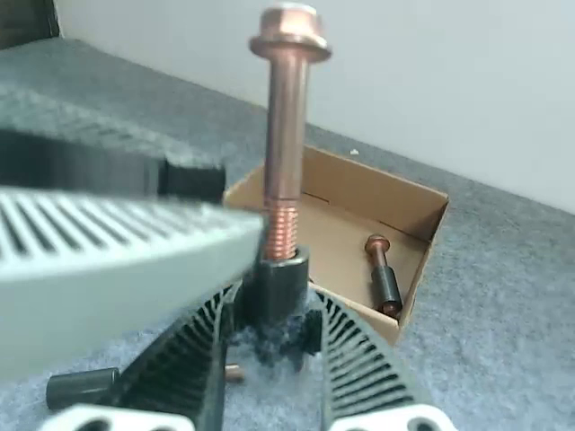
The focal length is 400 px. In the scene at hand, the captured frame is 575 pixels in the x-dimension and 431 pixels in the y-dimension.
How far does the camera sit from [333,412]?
0.077 meters

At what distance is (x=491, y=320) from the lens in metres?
0.304

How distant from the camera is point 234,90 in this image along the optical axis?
22.22 inches

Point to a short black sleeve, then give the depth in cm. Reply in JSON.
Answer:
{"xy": [278, 280], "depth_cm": 10.4}

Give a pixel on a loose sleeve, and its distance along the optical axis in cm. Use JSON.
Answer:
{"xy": [80, 388], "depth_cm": 22.0}

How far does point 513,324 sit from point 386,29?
309 millimetres

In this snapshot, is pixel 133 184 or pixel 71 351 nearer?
pixel 71 351

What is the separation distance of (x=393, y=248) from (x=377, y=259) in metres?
0.036

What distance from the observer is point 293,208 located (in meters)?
0.105

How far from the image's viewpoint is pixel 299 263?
105 mm

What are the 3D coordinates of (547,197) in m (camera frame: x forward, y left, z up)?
(0.432, -0.265, 0.020)

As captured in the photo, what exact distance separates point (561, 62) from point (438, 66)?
108 mm

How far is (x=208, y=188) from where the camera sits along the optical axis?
0.114m

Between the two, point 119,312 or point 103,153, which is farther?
point 103,153

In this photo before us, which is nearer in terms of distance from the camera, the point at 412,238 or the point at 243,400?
the point at 243,400

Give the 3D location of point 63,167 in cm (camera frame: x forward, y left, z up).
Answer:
(9.9, 5.7, 1.2)

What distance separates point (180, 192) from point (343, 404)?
0.225ft

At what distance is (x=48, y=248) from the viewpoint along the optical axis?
64 mm

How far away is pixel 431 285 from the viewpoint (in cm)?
32.6
